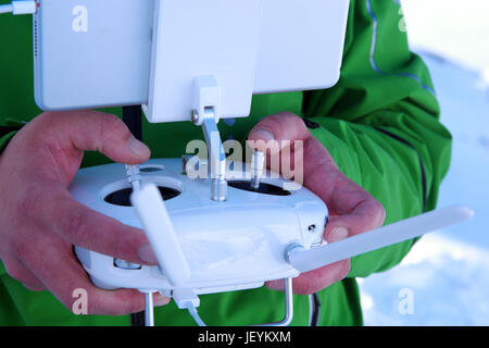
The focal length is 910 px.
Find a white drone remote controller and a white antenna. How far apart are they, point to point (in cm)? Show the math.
White drone remote controller: at (224, 231), depth ≈ 59.9 cm
White antenna: at (376, 238), depth ≈ 54.9 cm
Difference in the image plane ≈ 9.3 cm
Depth difference = 59.9 − 54.9 = 5.0 cm
Total distance = √(difference in the image plane² + depth difference²) = √(9.3² + 5.0²) = 10.6 cm
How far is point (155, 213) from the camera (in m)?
0.500
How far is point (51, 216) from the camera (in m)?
0.605
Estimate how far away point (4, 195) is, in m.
0.648
